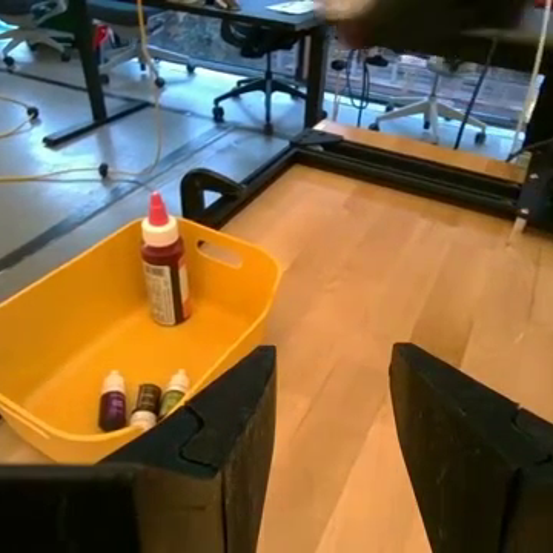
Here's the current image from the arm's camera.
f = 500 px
Relative to my fingers, the red-capped bottle near x=163, y=263 is on my left.
Straight-line range from the fingertips to the yellow plastic bin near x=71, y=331: three hundred thirty-six millimetres.
The distance separating the small vial near x=146, y=398 from the fingertips is two hundred eighty-two millimetres.
The red-capped bottle near x=163, y=263 lies ahead of the gripper tips, along the gripper axis, by two hundred eighty-three millimetres.
